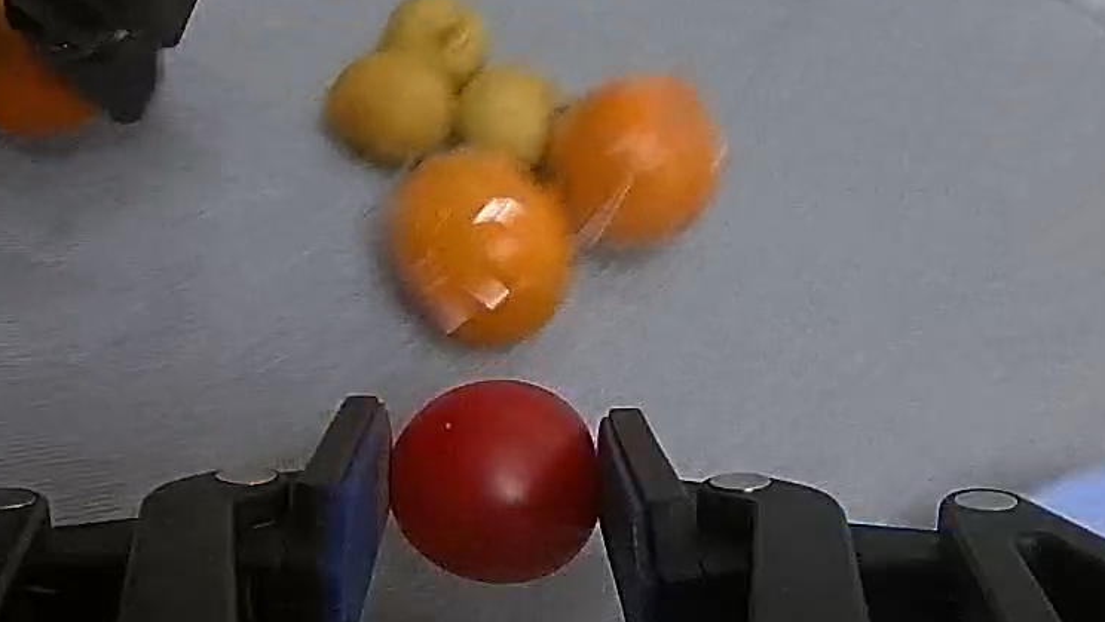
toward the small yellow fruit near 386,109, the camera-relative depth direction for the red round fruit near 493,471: farther
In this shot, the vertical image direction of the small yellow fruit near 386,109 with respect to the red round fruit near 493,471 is up.
